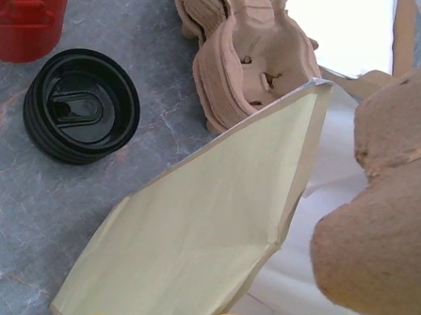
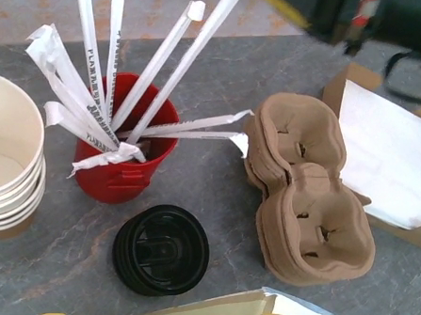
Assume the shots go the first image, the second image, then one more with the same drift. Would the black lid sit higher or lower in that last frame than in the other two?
lower

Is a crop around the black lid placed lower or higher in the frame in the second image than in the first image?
lower

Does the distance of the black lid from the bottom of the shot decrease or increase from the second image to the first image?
increase

